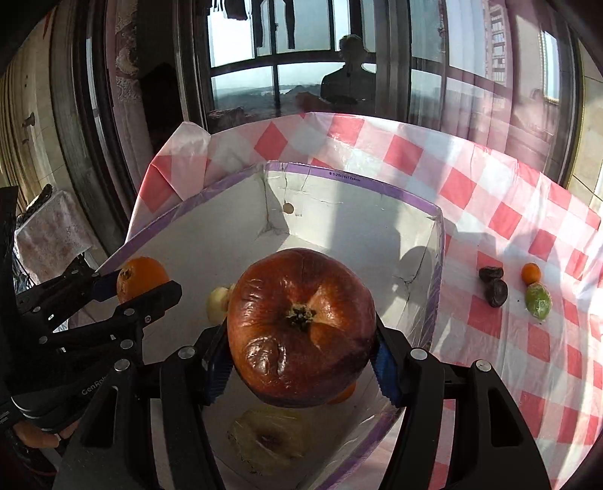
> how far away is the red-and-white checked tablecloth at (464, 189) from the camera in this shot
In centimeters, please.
That's 31.1 cm.
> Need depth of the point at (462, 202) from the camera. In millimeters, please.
Close to 323 mm.
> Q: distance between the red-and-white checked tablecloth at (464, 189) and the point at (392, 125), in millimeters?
~161 mm
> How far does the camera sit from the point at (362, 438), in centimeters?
That's 8.3 cm.
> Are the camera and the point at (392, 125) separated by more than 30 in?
no
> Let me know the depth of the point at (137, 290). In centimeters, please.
I'd estimate 12.6 cm.
